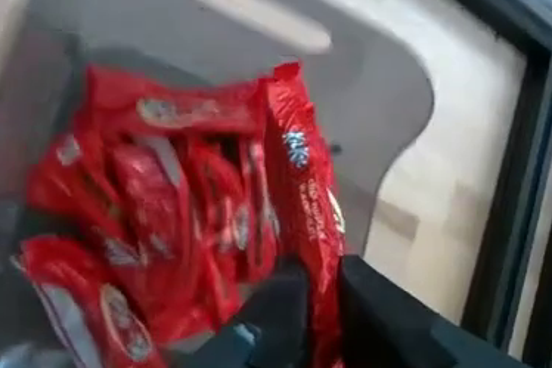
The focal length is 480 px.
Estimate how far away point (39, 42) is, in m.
0.21
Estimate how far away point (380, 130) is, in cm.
27.1
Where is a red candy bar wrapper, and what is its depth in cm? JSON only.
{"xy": [313, 217], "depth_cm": 10.7}
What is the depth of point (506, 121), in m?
0.31
